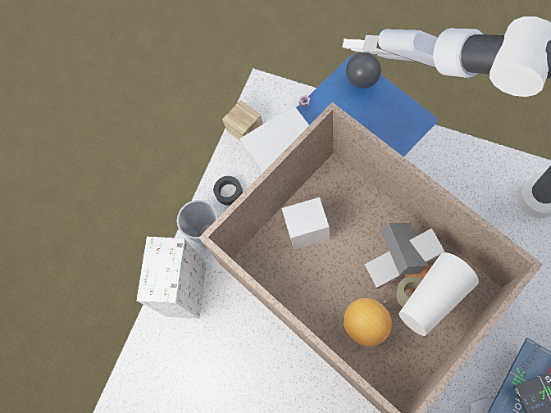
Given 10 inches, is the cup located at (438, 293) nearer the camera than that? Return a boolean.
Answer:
false
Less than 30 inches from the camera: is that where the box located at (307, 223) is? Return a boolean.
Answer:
false
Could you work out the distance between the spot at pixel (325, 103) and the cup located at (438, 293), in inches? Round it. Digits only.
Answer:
18
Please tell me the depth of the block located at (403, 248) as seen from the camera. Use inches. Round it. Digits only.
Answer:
36
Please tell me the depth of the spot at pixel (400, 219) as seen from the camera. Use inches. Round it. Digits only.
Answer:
40
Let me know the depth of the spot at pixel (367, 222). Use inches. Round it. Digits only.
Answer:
41
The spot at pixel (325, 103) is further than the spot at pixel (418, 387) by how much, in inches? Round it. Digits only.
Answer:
7
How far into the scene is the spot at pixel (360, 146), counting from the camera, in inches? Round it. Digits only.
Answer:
38
